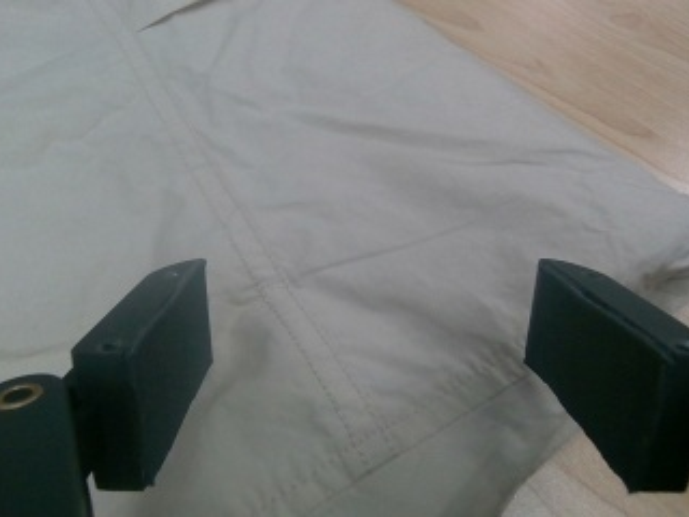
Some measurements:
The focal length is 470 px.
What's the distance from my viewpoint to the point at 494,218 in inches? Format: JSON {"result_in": 4.1}
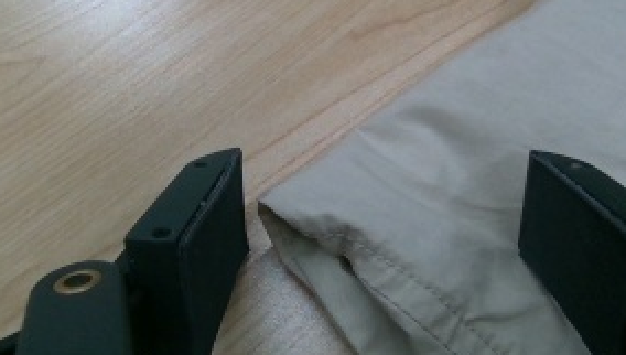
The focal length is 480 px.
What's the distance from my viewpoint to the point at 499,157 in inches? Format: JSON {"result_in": 3.8}
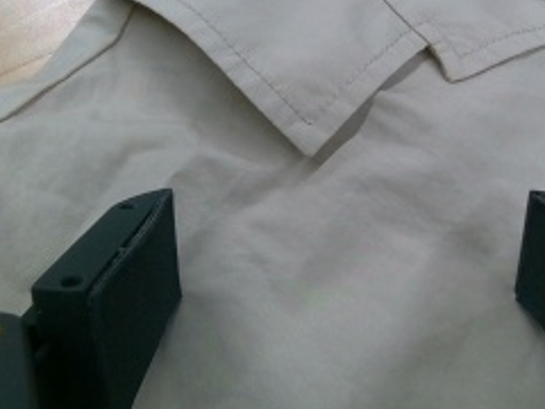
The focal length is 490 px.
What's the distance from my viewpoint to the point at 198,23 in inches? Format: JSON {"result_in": 4.4}
